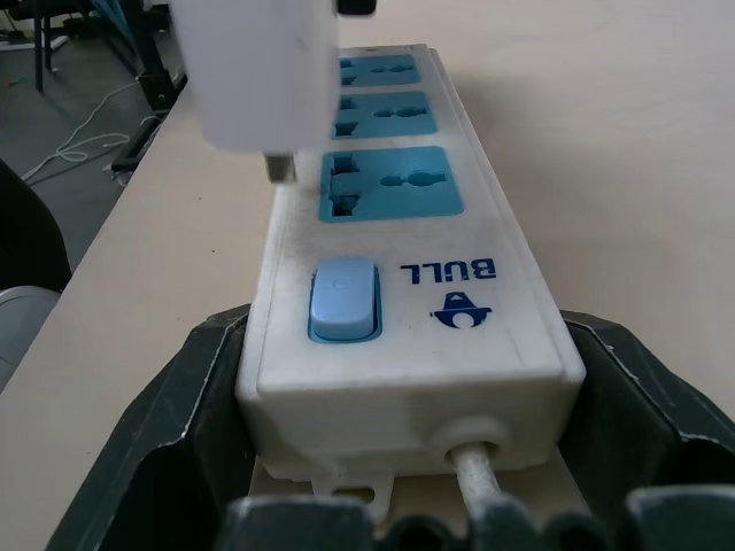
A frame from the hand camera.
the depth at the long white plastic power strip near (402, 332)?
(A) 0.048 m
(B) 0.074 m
(B)
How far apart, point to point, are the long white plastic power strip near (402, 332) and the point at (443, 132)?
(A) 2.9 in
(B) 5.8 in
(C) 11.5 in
(A)
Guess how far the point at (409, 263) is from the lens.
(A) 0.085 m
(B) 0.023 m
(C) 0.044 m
(A)
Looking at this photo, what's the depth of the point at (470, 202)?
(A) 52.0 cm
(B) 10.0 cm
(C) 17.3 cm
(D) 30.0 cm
(B)
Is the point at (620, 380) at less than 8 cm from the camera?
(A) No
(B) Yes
(B)
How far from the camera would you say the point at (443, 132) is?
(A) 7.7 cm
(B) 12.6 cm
(B)
